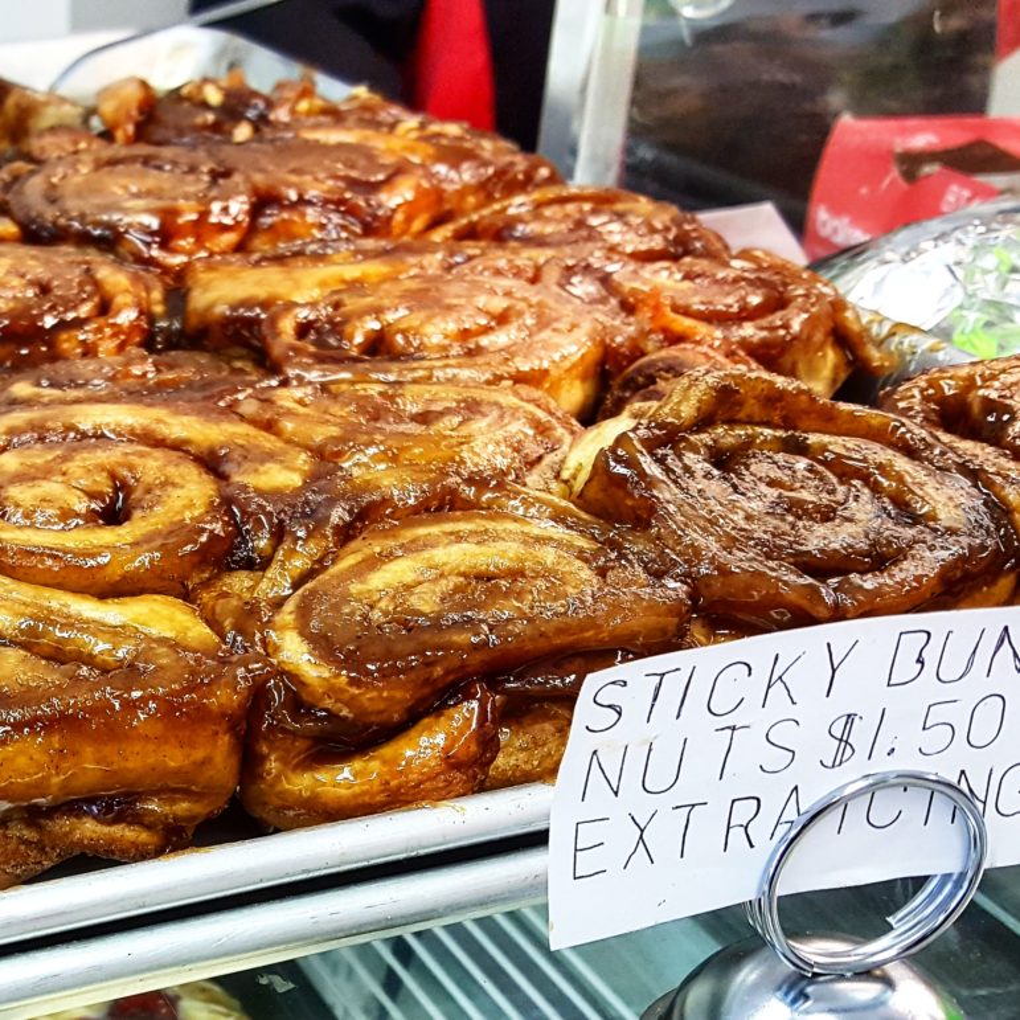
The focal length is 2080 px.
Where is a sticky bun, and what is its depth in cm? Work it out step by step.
Position in the image: (465, 605)
Edges: (266, 648), (683, 585)
Apparent size = sqrt((683 - 266)^2 + (648 - 585)^2) = 422 px
Actual size ≈ 9.5 cm
Depth = focal length * actual size / apparent size = 2080 * 9.5 / 422 = 46.8 cm
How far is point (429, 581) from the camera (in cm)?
47.0
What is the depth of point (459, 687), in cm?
46.5
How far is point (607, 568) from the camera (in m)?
0.48
